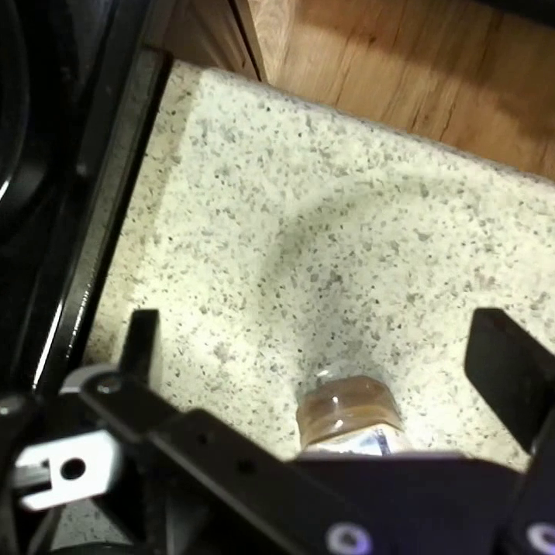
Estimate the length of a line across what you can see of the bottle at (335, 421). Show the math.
True span ≈ 5.5 cm
Endpoints: (299, 429), (396, 409)
Apparent span = √((396 − 299)² + (429 − 409)²) = 99 px
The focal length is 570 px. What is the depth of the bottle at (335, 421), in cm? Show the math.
Depth = focal length × true span ÷ apparent span = 570 × 5.5 ÷ 99 = 31.7 cm
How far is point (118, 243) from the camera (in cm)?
37.0
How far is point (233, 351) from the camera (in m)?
0.373
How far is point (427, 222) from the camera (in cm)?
34.3
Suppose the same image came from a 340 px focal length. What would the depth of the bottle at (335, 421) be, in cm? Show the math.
Depth = focal length × true span ÷ apparent span = 340 × 5.5 ÷ 99 = 18.9 cm
